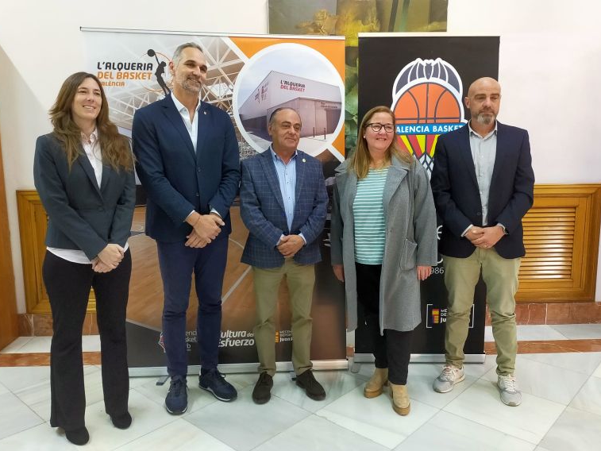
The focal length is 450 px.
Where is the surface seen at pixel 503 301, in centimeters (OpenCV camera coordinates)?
(121, 45, 268)

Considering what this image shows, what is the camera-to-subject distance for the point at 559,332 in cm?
378

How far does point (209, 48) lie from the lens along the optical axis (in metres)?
2.85

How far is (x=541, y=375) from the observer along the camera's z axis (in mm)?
3008

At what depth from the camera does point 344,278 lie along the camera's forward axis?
2.68 m

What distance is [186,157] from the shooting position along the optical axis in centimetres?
244

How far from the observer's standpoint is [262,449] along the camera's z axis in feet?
7.31

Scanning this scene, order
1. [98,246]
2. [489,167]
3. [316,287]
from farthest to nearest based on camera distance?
[316,287] > [489,167] > [98,246]

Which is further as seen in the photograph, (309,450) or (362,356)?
(362,356)

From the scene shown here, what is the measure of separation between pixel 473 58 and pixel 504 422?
7.33 feet

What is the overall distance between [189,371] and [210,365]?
1.21 ft

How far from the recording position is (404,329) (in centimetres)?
247

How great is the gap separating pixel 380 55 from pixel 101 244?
207 centimetres

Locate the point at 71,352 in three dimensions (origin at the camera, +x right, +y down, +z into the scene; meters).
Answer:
(-1.13, 0.63, 2.22)

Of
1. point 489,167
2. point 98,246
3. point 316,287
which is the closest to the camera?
point 98,246

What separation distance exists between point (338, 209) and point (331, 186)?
0.41 m

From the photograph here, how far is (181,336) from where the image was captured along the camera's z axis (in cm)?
260

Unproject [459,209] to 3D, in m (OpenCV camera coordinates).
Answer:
(0.93, -0.10, 2.63)

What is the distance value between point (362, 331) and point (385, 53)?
1898 mm

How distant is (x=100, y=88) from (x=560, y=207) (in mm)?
3621

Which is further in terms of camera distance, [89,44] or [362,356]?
[362,356]

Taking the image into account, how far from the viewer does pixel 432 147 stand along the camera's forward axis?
3036mm
